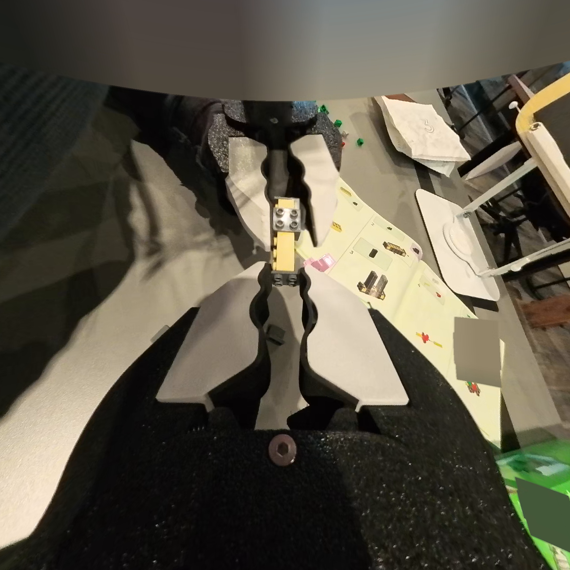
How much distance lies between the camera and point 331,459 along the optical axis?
0.158ft

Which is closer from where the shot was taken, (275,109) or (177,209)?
(275,109)

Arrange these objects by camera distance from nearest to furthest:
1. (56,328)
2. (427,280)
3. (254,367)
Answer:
(254,367)
(56,328)
(427,280)

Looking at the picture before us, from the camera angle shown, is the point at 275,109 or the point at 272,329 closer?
the point at 275,109

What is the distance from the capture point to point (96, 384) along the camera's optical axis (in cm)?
16.3

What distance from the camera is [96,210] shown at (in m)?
0.206

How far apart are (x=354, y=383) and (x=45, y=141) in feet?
0.513

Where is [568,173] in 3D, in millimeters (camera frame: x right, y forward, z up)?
(373, 315, 147)

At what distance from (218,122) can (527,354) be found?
59.6cm

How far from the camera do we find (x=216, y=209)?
0.856 ft

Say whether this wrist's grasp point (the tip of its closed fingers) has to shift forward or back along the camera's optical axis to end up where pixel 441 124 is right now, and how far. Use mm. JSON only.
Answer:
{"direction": "forward", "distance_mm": 403}

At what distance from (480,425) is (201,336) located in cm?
38.9

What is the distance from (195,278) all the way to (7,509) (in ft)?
0.558

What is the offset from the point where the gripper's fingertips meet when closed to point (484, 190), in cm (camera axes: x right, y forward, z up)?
(223.1, 252.5, 104.5)

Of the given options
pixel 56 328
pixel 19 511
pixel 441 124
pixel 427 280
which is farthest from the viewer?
pixel 441 124

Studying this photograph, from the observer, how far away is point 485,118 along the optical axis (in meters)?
3.804

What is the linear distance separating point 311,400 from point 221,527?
40mm

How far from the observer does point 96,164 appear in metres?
0.221

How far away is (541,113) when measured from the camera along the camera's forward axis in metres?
0.366

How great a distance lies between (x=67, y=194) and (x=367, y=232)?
1.119 ft

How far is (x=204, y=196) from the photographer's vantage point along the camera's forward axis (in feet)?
0.852

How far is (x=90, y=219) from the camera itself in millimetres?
201

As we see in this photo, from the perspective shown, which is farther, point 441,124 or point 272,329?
point 441,124

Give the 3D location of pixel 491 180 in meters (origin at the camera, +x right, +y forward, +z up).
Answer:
(2.500, 2.900, 1.262)

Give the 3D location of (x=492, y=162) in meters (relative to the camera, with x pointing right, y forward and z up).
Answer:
(1.763, 2.030, 1.037)

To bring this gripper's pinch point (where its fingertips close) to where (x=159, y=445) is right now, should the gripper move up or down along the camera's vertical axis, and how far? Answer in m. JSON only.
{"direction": "down", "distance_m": 0.045}

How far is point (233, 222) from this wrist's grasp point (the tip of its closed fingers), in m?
0.146
